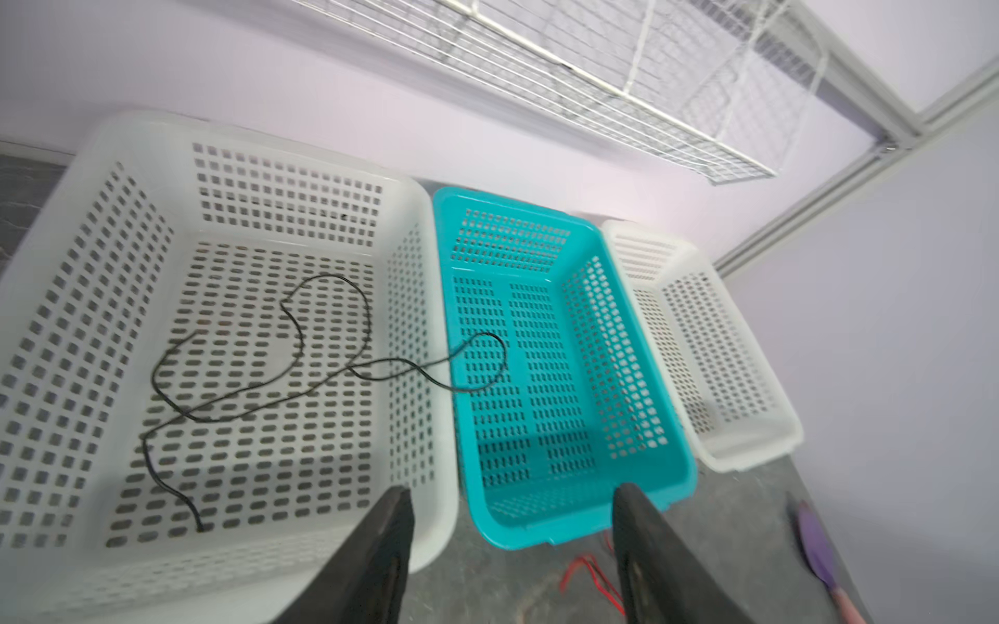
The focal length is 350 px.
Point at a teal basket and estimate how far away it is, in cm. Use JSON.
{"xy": [570, 430], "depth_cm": 45.2}
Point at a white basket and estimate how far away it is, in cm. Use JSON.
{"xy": [730, 399], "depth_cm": 57.8}
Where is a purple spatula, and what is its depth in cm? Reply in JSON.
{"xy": [817, 547], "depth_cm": 54.5}
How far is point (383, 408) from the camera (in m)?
0.352
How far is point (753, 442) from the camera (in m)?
0.491
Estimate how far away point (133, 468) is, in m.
0.260
